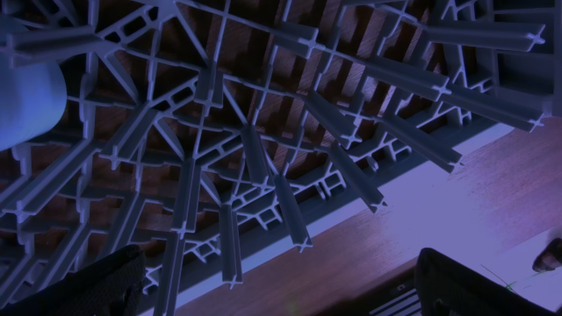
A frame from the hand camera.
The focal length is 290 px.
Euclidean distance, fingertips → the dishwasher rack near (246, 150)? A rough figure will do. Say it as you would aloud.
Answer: Four inches
